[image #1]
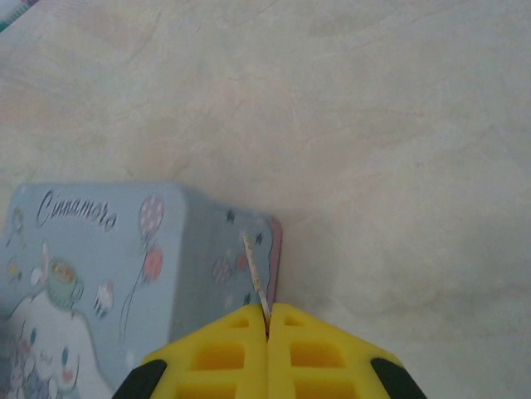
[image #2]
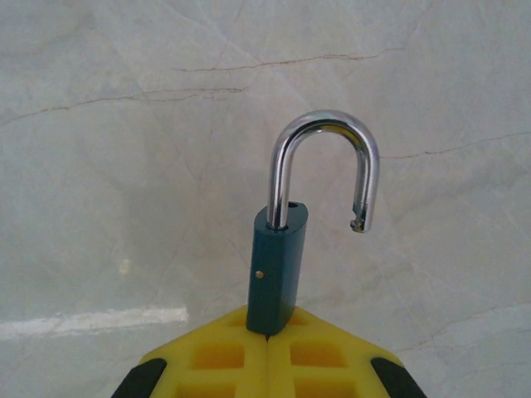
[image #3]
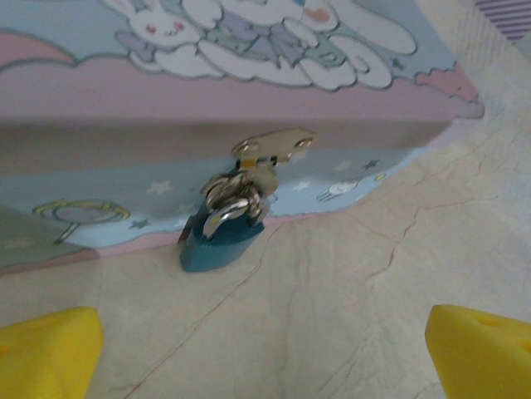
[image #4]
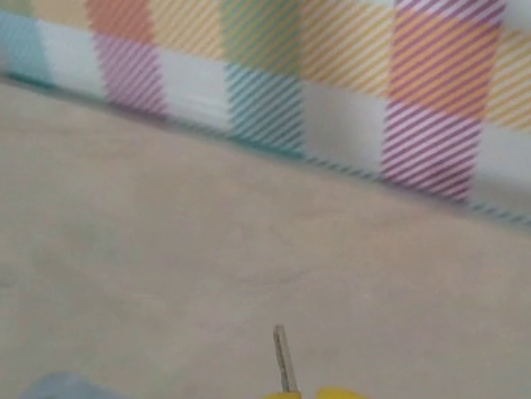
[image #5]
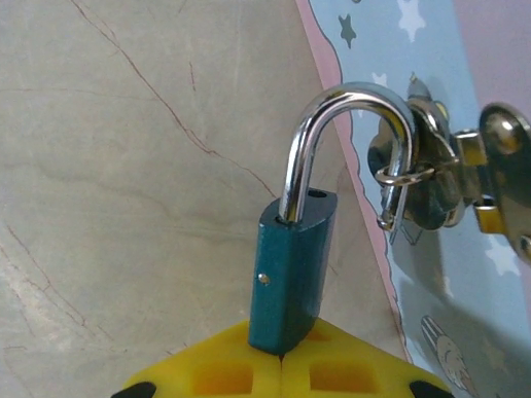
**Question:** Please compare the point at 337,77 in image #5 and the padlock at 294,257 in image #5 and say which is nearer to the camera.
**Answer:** the padlock at 294,257 in image #5

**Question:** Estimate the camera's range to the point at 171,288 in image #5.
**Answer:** approximately 4.3 inches

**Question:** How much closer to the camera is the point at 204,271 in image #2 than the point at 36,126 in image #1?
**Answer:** 10.9 inches

